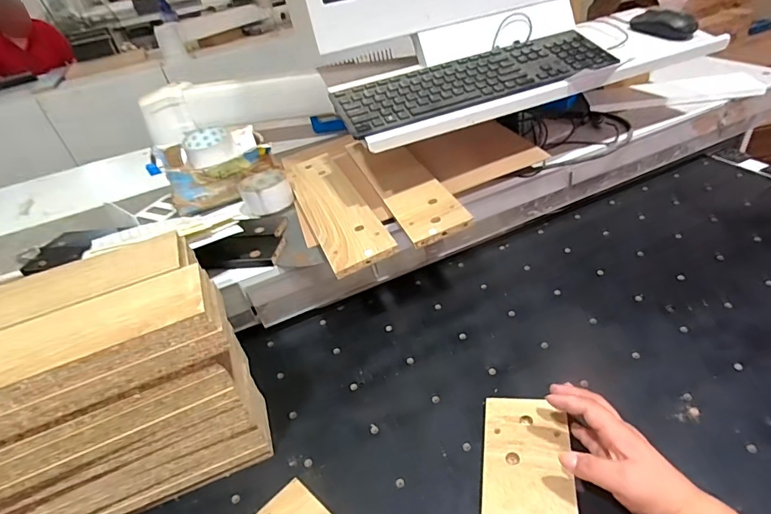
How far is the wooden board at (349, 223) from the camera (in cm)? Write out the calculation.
Edges: (297, 162), (368, 265)
Actual size ≈ 20.1 cm
Size in the image = √((368 − 297)² + (265 − 162)²) = 125 px
Focal length ≈ 460 px
Distance = focal length × actual size / size in the image = 460 × 20.1 / 125 = 74.0 cm
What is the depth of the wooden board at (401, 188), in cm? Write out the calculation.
Edges: (356, 142), (432, 242)
Actual size ≈ 20.6 cm
Size in the image = √((432 − 356)² + (242 − 142)²) = 126 px
Distance = focal length × actual size / size in the image = 460 × 20.6 / 126 = 75.2 cm
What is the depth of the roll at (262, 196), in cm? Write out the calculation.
Edges: (242, 201), (290, 185)
Actual size ≈ 8.6 cm
Size in the image = √((290 − 242)² + (201 − 185)²) = 51 px
Distance = focal length × actual size / size in the image = 460 × 8.6 / 51 = 77.6 cm
